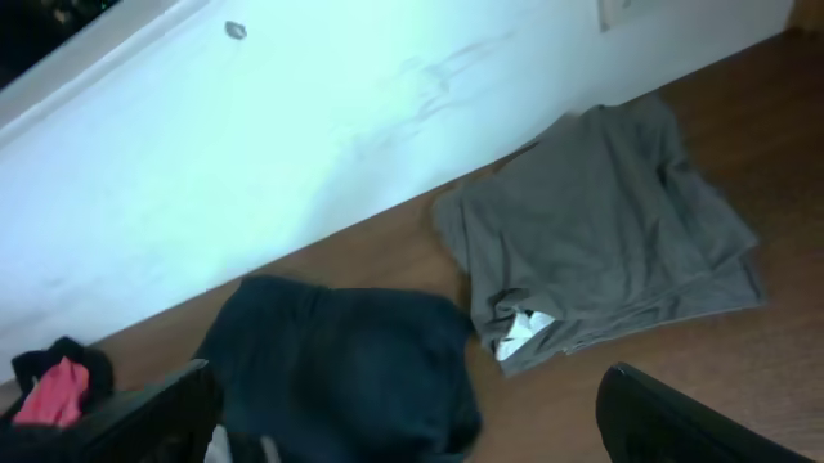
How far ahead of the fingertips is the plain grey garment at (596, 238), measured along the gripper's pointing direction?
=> 330mm
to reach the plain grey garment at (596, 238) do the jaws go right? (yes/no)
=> Yes
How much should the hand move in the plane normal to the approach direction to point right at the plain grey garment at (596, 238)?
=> 199mm right and 121mm down
